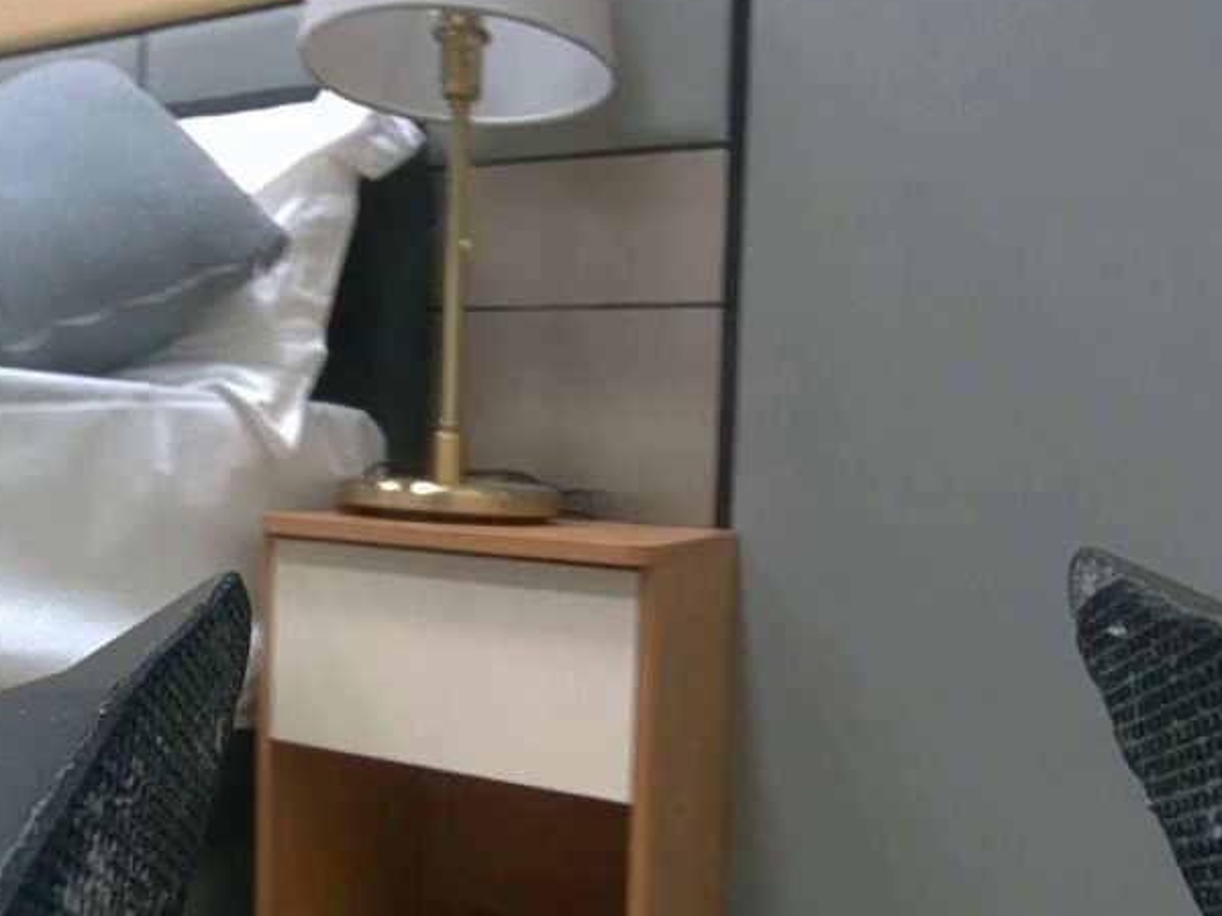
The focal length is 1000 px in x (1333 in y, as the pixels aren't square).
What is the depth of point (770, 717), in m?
1.069
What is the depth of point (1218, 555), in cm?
87.1
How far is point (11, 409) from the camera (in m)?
0.751
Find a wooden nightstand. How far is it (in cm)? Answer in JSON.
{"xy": [494, 815], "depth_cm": 118.6}
